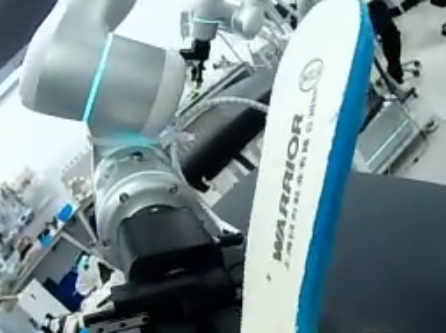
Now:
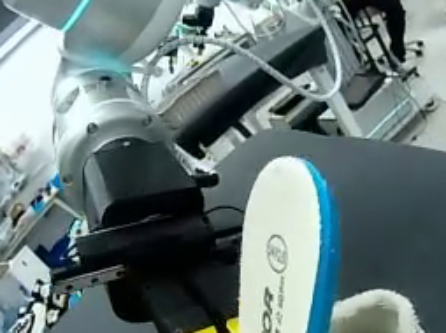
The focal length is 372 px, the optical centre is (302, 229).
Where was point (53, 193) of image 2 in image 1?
[60, 227]
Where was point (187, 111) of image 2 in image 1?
[189, 146]
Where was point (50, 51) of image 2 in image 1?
hidden
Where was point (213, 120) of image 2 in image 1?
[215, 153]
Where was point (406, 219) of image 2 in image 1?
[406, 256]
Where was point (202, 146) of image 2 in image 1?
[205, 180]
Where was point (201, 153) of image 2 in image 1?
[204, 186]
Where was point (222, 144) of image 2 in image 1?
[225, 177]
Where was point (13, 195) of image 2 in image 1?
[20, 229]
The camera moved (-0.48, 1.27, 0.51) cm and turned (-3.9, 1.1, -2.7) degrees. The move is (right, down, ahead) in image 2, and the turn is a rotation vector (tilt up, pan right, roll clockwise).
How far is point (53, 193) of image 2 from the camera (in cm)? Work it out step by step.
In image 1: (60, 227)
Lens distortion: too large to triangulate
Depth by eye ≈ 362.3 cm
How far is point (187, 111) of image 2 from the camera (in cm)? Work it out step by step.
In image 1: (189, 146)
Lens distortion: too large to triangulate
Depth by eye ≈ 116.3 cm
